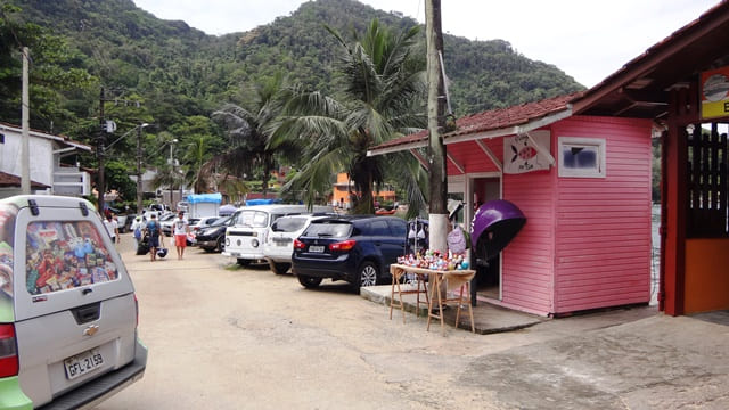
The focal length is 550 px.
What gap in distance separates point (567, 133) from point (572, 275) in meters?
2.19

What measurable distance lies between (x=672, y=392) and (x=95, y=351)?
5.04 metres

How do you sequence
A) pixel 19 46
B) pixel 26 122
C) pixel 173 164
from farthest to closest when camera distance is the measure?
pixel 173 164, pixel 19 46, pixel 26 122

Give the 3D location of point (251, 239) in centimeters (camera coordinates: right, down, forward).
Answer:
(-327, 100, 1575)

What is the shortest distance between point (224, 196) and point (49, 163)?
1649 cm

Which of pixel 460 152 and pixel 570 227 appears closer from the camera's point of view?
pixel 570 227

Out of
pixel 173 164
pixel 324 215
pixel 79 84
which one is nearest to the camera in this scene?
pixel 324 215

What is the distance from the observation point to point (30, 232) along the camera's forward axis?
3.67 m

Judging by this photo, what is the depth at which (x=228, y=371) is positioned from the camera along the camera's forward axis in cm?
601

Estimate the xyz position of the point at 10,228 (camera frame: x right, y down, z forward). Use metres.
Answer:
(-2.27, 0.15, 3.50)

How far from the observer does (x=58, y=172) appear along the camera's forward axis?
95.9ft

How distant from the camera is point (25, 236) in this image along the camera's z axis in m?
3.59

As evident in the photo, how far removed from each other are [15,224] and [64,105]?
51889 mm

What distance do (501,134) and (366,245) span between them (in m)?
4.54

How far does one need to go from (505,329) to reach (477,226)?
180cm

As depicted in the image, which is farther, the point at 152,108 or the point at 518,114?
the point at 152,108

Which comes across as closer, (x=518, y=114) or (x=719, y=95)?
(x=719, y=95)

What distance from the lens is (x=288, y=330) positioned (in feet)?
26.5

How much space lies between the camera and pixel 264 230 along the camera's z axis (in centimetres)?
1563

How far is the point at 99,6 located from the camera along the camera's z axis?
77.9m

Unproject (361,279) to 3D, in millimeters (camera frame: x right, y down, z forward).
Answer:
(-60, 1577, 11523)

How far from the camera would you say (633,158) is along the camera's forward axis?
9.19m

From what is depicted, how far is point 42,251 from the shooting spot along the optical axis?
3.74m
